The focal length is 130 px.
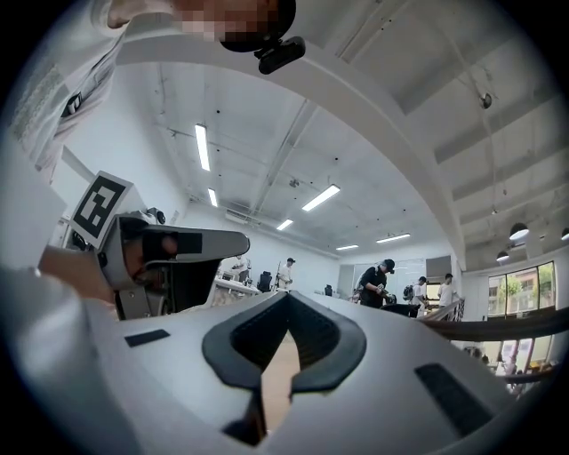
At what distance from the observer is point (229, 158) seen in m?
3.172

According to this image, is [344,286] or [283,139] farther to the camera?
[344,286]

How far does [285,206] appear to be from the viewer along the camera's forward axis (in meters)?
5.251

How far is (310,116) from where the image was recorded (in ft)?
6.024

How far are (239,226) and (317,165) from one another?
4.289 m

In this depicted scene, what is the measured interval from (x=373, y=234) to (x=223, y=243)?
6.752 meters

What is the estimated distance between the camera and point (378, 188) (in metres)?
3.178

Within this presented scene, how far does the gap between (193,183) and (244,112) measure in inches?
156.59

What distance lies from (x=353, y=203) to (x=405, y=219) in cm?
219.6

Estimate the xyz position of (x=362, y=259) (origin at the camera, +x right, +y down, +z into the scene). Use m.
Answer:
(3.864, 1.674, 6.264)

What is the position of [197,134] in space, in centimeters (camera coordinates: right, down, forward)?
(-156.6, -161.9, 184.0)

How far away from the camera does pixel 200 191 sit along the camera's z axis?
5.084 metres

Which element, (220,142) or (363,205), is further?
(363,205)

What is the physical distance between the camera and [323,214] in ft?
16.872

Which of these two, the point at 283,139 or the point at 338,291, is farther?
the point at 338,291

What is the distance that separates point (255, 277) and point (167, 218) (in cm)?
430.1

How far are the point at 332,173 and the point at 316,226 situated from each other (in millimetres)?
3306

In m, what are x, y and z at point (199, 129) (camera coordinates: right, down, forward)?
(-1.466, -1.636, 1.734)

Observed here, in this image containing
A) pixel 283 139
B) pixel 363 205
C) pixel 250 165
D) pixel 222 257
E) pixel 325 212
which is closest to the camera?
pixel 222 257

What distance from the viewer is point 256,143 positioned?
8.612 ft

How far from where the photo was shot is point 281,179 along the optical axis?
3835 mm

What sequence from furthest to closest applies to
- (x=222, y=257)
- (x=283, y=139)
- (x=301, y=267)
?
(x=301, y=267) → (x=283, y=139) → (x=222, y=257)

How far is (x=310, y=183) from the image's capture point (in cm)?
375.6
